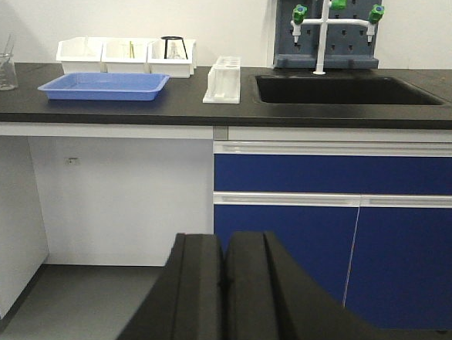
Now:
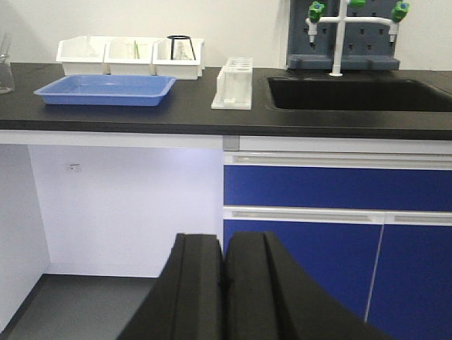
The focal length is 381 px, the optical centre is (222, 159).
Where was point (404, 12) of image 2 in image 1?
[380, 15]
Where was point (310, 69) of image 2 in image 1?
[295, 68]
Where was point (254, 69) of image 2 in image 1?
[242, 67]
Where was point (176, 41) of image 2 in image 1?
[169, 41]
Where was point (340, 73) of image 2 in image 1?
[323, 72]
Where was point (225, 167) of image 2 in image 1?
[215, 155]
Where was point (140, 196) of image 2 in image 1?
[136, 188]
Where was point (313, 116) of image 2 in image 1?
[296, 108]
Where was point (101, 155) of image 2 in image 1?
[98, 149]
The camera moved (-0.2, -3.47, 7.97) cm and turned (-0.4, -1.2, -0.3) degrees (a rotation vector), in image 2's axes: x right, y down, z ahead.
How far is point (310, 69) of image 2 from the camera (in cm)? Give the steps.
In image 1: (295, 68)
Lens distortion: small
With the camera's turn undone = (295, 68) rotated by (0.4, 1.2, 0.3) degrees = (304, 65)
Disparity in x = 304 - 310 = -6 px, too small to triangulate
Estimated depth ≈ 140.7 cm
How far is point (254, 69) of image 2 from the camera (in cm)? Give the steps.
In image 1: (242, 67)
Lens distortion: small
With the camera's turn undone = (242, 67) rotated by (0.4, 1.2, 0.3) degrees = (251, 64)
Disparity in y = 64 - 69 = -5 px, too small to triangulate
Estimated depth ≈ 147.1 cm
